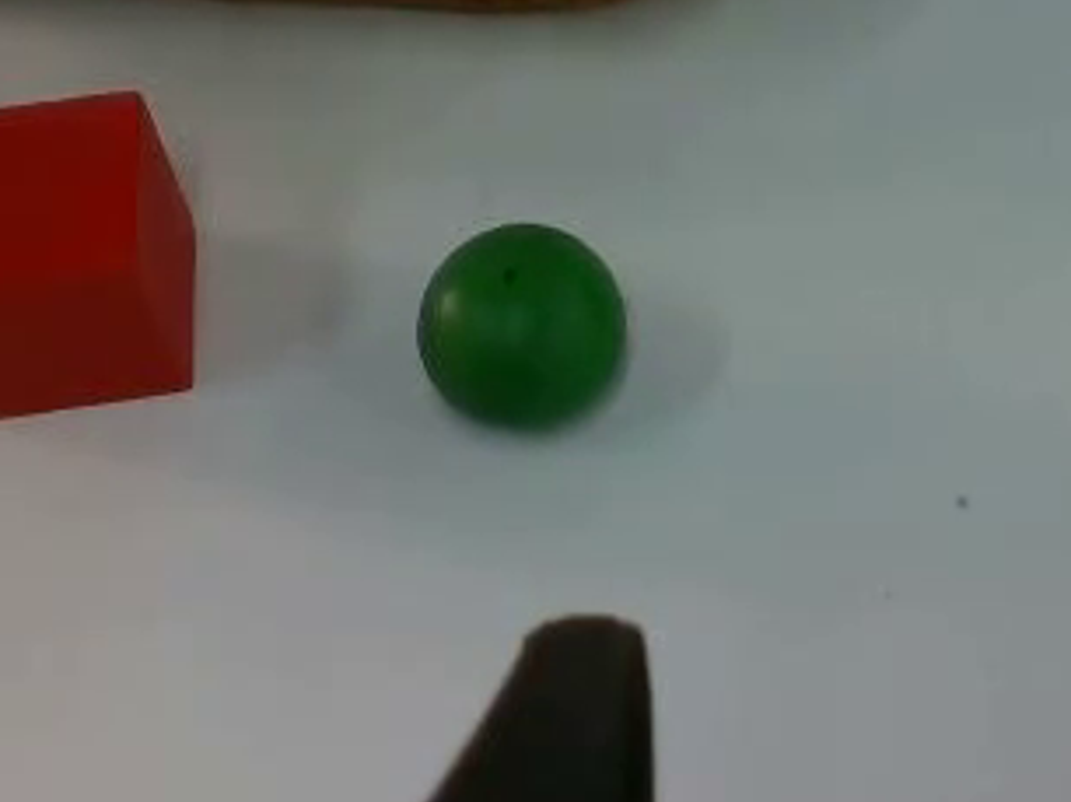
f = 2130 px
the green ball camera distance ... 43.7 centimeters
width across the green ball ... 4.3 centimeters
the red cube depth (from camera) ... 43.7 centimeters
